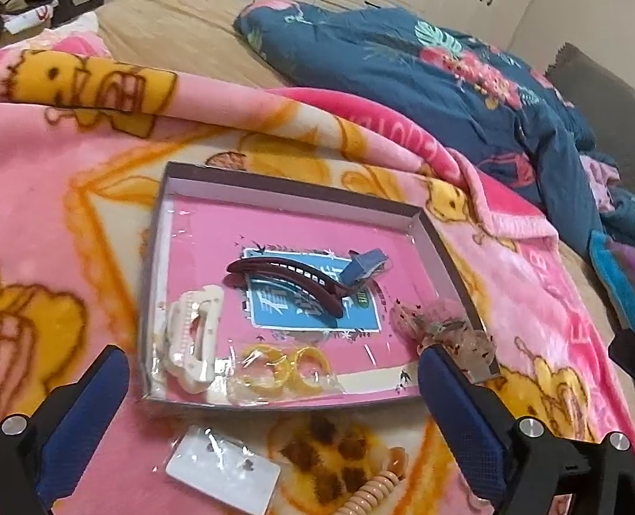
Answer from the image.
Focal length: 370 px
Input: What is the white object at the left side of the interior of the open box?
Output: A hair clip
Input: Determine whether the blue clip seen at [364, 268] is located at a distance greater than 0.22 m from the camera.
Output: Yes
Input: Tell me how far into the scene the blue floral quilt seen at [450, 68] sits, measured from the camera. Use a full sentence.
Output: From the viewpoint of this photo, the blue floral quilt seen at [450, 68] is 0.583 m away.
Input: i need the depth for the point at [131, 177]
Use a full sentence.
Output: From the lens, the point at [131, 177] is about 0.329 m away.
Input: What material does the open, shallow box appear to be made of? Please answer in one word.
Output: Cardboard
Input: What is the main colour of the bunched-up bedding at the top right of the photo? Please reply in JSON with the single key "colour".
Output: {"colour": "blue"}
Input: Length of the straight line joining the blue floral quilt seen at [450, 68] and the point seen at [206, 253]? Use a full sentence.
Output: The real-world distance between the blue floral quilt seen at [450, 68] and the point seen at [206, 253] is approximately 0.562 m.
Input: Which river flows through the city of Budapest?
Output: The Danube flows through Budapest.
